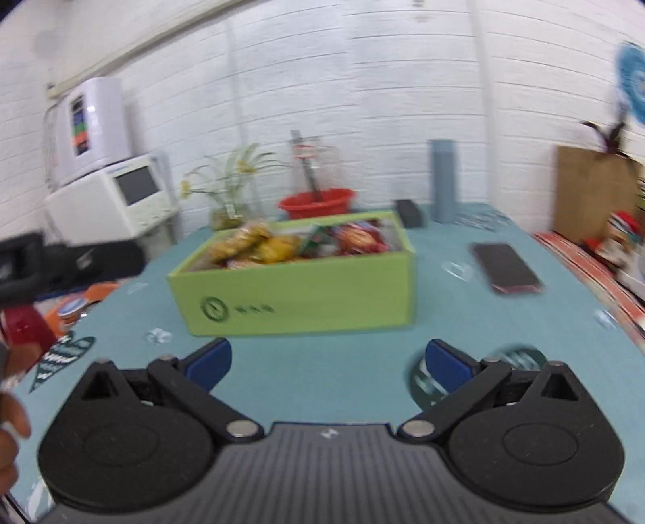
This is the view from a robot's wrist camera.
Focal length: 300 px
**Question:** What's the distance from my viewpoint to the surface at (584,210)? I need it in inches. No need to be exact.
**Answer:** About 22 in

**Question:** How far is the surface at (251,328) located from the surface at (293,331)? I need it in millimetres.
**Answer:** About 53 mm

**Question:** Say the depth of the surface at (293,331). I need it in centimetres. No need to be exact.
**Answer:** About 34 cm

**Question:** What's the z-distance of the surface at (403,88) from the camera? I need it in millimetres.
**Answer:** About 654 mm

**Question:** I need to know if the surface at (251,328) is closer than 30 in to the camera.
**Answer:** Yes

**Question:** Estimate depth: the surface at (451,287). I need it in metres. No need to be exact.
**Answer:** About 0.39 m

